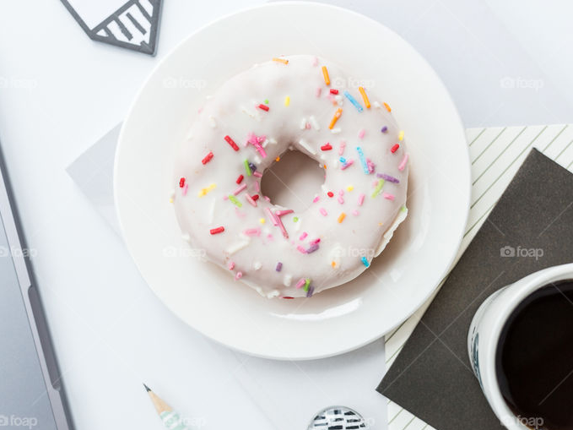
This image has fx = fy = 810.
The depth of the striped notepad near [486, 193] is 33.7 centimeters.
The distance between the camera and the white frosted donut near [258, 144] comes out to 30.2 centimeters.
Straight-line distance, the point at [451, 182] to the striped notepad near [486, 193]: 3.0 centimeters.
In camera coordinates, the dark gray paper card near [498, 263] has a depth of 33.6 centimeters.
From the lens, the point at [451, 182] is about 31.4 centimeters away.
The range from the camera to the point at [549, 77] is 35.5 centimeters.
